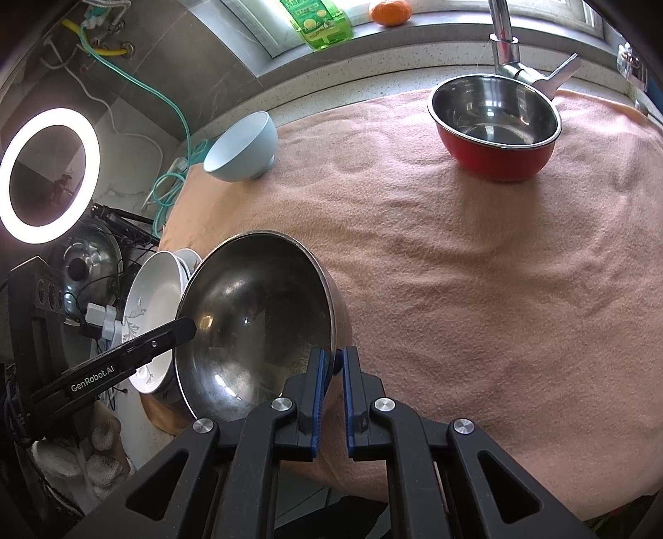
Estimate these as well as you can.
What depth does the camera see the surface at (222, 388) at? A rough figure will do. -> 0.17 metres.
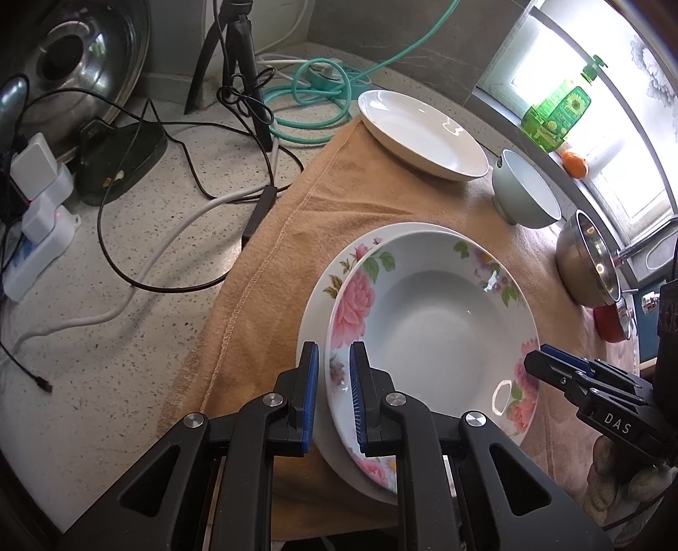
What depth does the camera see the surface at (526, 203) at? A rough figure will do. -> 0.22 metres.
